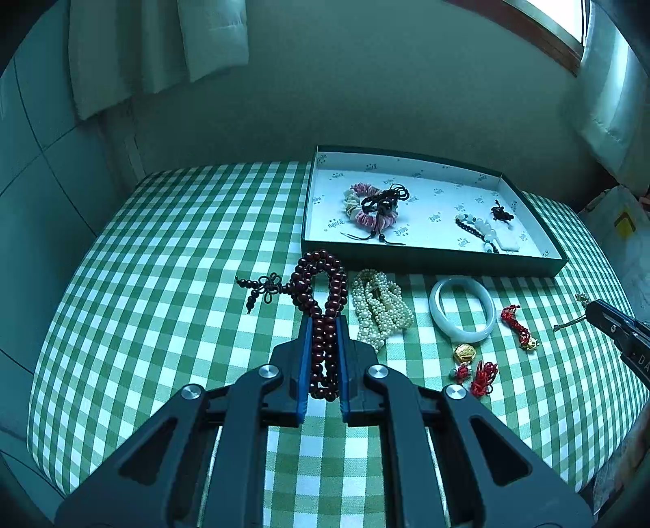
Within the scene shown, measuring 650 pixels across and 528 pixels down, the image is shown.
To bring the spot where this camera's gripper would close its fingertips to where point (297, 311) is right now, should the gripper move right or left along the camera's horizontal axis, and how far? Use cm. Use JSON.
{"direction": "left", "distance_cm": 2.0}

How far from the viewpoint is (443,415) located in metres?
0.06

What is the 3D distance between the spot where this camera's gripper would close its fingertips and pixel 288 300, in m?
0.08

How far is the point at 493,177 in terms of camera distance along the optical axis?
348 millimetres

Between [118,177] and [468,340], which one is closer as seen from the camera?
[468,340]

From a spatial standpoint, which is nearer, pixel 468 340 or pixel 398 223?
pixel 468 340

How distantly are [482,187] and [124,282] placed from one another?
541mm

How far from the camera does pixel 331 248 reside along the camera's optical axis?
20.5 cm

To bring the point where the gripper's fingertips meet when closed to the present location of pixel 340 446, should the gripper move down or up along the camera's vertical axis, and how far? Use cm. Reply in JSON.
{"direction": "down", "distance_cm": 8.2}

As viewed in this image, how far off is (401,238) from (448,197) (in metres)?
0.14

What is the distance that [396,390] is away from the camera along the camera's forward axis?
2.68 inches

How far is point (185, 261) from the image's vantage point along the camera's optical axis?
230 mm

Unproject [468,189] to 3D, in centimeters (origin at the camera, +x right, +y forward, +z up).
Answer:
(23.5, 34.5, 12.1)

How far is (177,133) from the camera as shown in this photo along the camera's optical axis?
0.47 metres

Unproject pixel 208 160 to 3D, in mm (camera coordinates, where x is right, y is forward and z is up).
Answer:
(-282, 530, 254)

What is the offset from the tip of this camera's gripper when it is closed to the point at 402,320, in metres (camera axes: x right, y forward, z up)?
(0.063, 0.059, -0.010)

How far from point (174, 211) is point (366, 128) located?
408mm

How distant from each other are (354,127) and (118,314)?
52.2 cm

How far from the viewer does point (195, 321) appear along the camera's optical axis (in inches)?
7.36

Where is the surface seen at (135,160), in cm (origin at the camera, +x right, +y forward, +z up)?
(-50.5, 49.1, 28.0)

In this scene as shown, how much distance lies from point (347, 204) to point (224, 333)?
0.606 ft

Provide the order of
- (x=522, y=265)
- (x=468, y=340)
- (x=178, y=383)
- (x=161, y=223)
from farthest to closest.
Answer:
(x=161, y=223) > (x=522, y=265) > (x=468, y=340) > (x=178, y=383)

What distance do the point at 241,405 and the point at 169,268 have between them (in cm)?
21.3

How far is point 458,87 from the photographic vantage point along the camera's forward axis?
0.37m

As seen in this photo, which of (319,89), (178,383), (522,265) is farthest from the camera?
(319,89)

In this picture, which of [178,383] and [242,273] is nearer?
[178,383]

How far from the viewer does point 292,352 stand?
9.3 centimetres
